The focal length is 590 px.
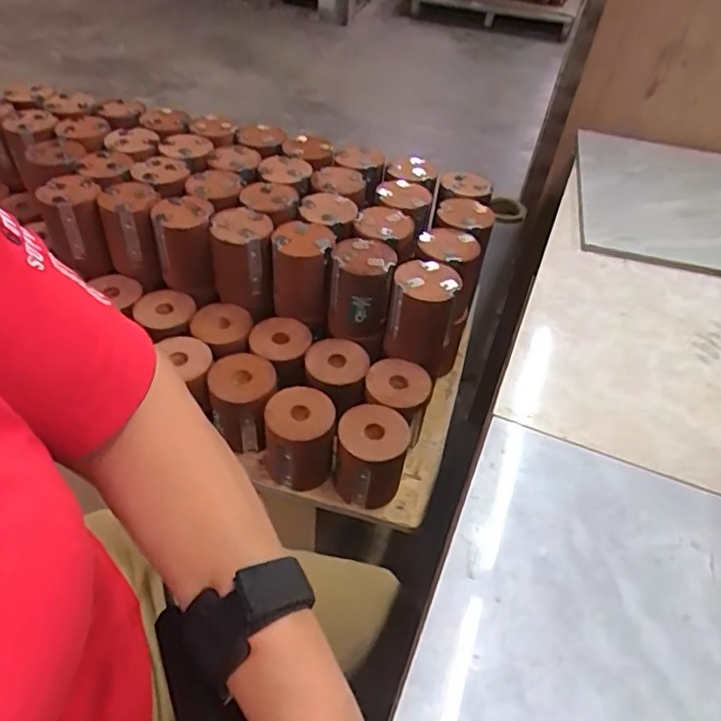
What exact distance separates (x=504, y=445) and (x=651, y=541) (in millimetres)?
116

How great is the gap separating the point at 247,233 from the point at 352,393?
0.802 feet

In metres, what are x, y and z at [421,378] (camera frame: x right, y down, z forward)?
(0.074, 0.022, 0.722)

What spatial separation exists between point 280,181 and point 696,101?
58.0 centimetres

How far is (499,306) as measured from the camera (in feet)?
5.024

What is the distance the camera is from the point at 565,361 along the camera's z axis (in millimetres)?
523

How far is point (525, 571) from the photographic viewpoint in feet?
1.236

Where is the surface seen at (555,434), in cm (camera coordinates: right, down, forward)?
(15.2, 5.8, 46.4)

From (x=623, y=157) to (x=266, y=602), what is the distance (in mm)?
757

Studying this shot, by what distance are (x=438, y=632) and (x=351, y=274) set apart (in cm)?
45.4

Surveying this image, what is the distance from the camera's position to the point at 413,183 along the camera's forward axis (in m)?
0.857

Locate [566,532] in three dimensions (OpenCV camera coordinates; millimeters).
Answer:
(140, 117, 402)

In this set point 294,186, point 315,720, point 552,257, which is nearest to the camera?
point 315,720

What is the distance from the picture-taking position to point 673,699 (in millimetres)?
334

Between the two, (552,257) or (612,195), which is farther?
(612,195)

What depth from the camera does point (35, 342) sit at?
240mm

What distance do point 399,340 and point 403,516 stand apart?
0.211m

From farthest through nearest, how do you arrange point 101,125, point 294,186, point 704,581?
1. point 101,125
2. point 294,186
3. point 704,581

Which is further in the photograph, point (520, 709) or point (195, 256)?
point (195, 256)

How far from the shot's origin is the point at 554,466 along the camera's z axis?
1.450ft

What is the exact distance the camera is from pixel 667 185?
0.753 m

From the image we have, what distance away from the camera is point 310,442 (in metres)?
0.668
